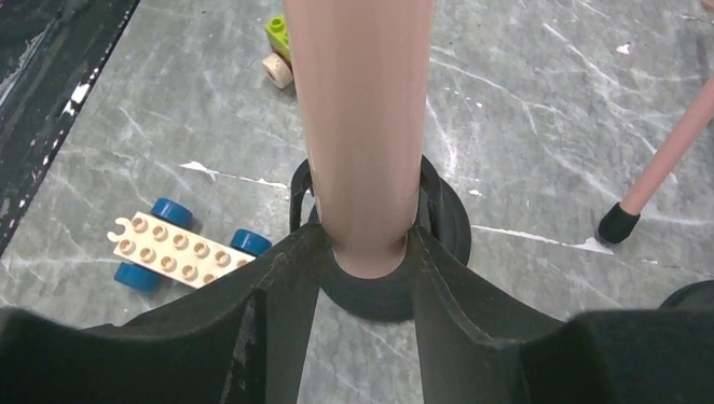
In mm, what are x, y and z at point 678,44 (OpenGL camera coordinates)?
(272, 133, -375)

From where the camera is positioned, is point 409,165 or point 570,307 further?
point 570,307

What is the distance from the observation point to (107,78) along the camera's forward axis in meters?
0.404

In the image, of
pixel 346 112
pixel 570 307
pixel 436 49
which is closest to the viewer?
pixel 346 112

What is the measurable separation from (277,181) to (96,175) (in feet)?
0.473

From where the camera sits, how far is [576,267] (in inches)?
12.59

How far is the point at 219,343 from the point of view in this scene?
0.066m

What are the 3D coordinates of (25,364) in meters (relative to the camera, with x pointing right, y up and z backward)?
(-0.024, -0.012, -0.036)

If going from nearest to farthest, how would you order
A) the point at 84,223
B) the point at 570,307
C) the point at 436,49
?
1. the point at 570,307
2. the point at 84,223
3. the point at 436,49

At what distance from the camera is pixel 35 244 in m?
0.356

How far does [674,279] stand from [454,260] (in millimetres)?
283

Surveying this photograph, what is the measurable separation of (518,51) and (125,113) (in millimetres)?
332

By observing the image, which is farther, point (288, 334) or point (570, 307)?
point (570, 307)

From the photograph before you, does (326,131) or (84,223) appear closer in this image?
(326,131)

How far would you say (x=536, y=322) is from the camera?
0.246 ft

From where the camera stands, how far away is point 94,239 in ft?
1.162

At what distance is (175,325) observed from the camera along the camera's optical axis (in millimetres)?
72

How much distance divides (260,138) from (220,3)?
0.149 m

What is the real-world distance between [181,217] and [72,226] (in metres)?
0.093

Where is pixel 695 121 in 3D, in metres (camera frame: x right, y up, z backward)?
(0.197, 0.047, -0.260)

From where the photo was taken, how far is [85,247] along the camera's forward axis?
0.352m

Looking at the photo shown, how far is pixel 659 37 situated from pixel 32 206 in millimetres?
526

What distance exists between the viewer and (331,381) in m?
0.308
